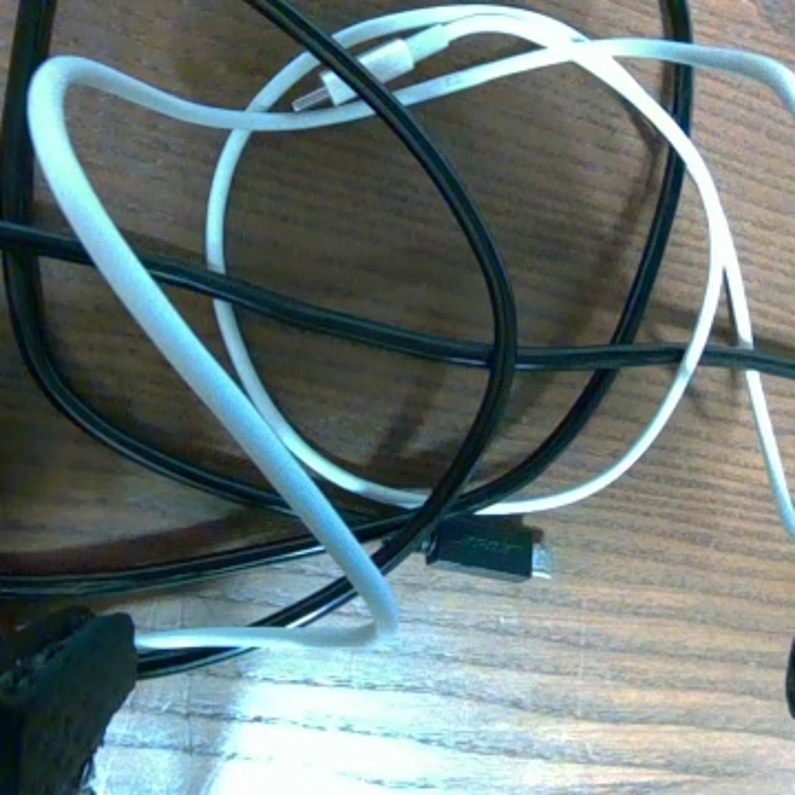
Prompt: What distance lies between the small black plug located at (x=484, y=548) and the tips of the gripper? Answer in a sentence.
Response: From the fingertips, the distance to the small black plug located at (x=484, y=548) comes to 4.7 cm.

